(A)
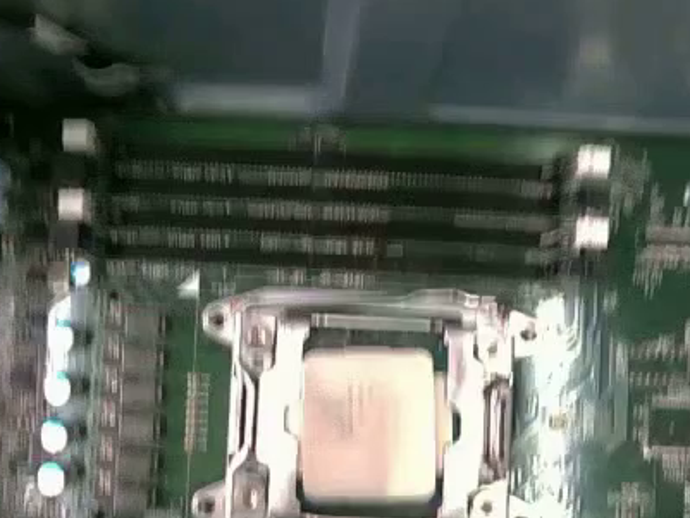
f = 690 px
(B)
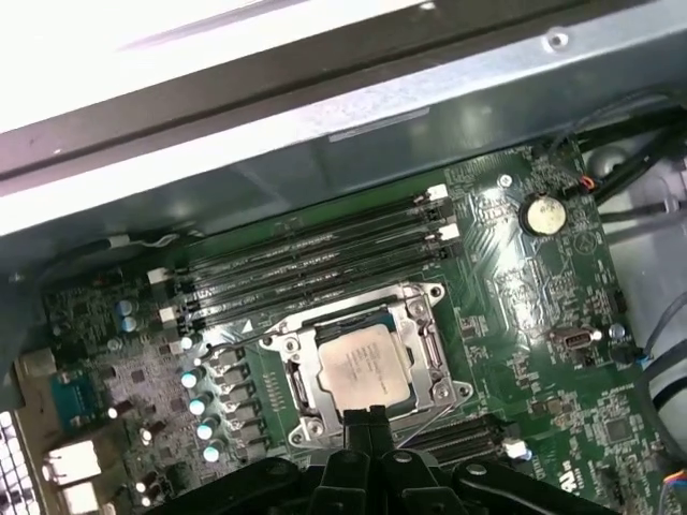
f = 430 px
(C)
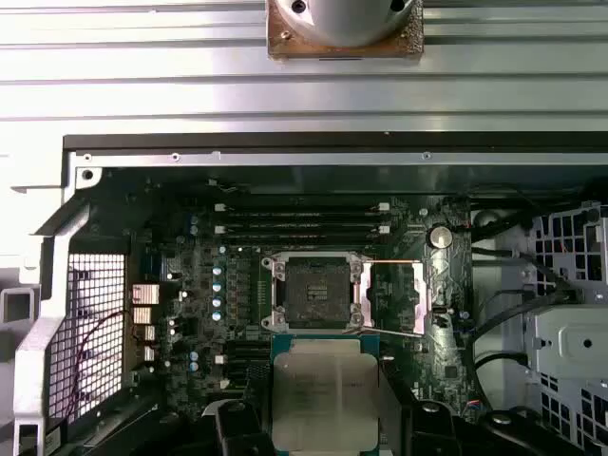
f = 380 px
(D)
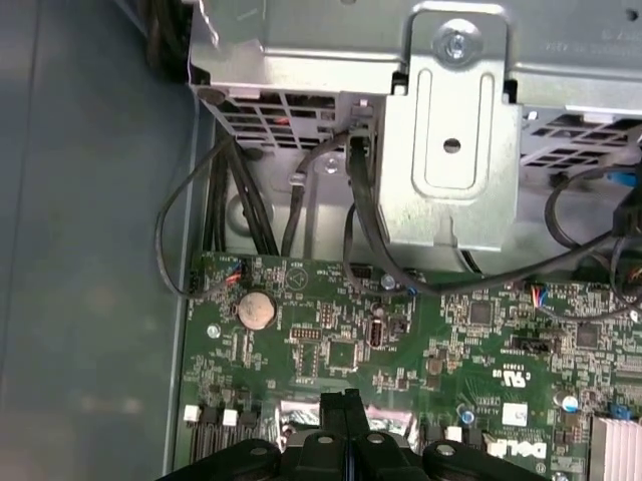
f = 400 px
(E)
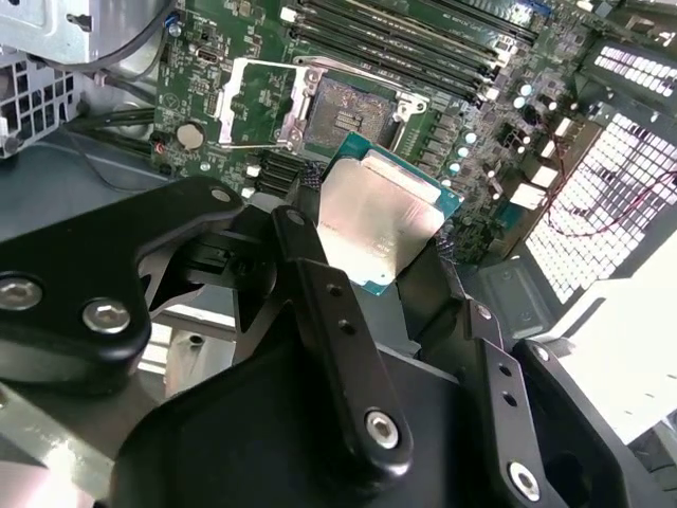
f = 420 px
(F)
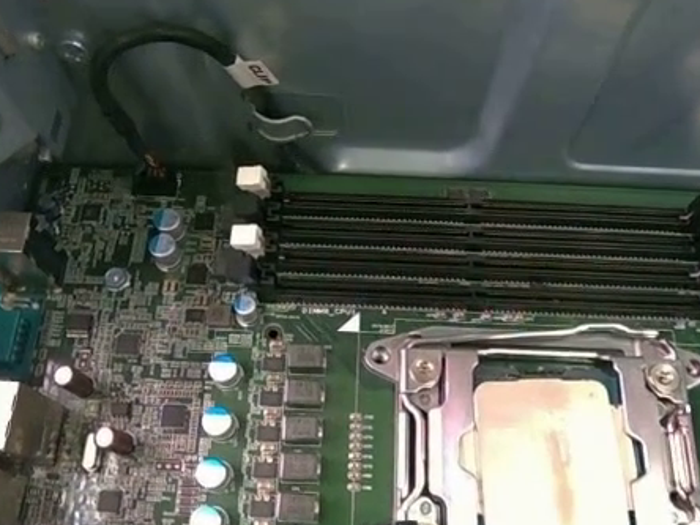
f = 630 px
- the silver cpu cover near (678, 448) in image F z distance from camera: 169mm
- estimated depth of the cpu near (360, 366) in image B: 221mm
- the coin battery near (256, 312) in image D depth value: 216mm
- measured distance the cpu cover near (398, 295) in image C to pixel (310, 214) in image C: 111mm
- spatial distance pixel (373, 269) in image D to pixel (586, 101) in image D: 121mm
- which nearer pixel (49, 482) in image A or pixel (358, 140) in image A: Pixel (49, 482) in image A
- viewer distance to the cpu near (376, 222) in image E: 146mm
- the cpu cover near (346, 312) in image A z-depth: 204mm
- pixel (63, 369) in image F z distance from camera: 169mm
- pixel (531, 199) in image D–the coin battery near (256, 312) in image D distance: 171mm
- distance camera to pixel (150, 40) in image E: 303mm
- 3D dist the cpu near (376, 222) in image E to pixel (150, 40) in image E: 260mm
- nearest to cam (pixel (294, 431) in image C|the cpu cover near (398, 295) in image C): Pixel (294, 431) in image C
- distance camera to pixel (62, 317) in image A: 200mm
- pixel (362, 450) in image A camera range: 193mm
